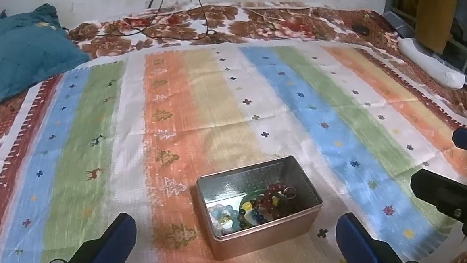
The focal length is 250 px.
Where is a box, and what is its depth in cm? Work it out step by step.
Pixel: (227, 188)
Edge pixels: (247, 166), (272, 244)
Span in the image = sqrt((272 - 247)**2 + (244 - 166)**2) = 82 px
Real span ~ 11.1 cm
Distance = focal length * real span / span in the image = 250 * 11.1 / 82 = 33.8 cm
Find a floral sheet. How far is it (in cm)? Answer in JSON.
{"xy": [366, 76], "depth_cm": 73.2}
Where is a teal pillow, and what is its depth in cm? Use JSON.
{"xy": [37, 31], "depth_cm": 61.6}
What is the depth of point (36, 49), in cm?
58.0
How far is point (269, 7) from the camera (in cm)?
103.5
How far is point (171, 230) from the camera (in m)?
0.316
